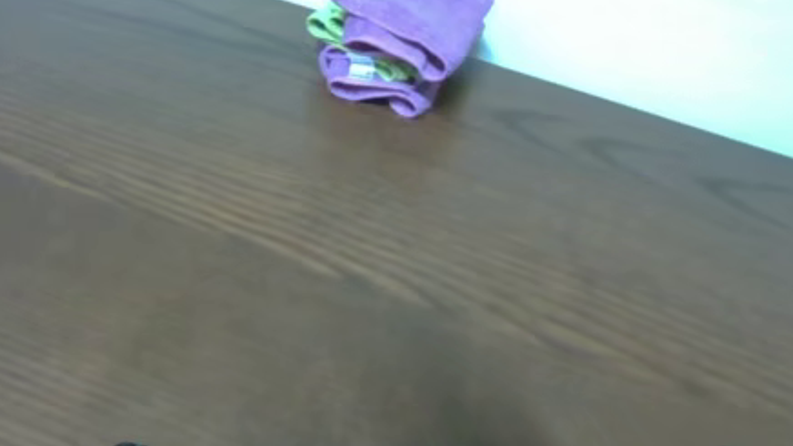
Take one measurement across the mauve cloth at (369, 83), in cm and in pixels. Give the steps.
Physical span ≈ 10.5 cm
Opposite edges: (318, 65), (432, 105)
Apparent span = sqrt((432 - 318)^2 + (105 - 65)^2) = 121 px
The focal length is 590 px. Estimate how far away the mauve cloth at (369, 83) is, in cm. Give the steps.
Depth = focal length * physical span / apparent span = 590 * 10.5 / 121 = 51.2 cm
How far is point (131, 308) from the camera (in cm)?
32.7
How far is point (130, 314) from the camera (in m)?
0.325
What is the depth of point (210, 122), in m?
0.458
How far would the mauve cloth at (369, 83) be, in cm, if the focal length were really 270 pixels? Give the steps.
Depth = focal length * physical span / apparent span = 270 * 10.5 / 121 = 23.4 cm
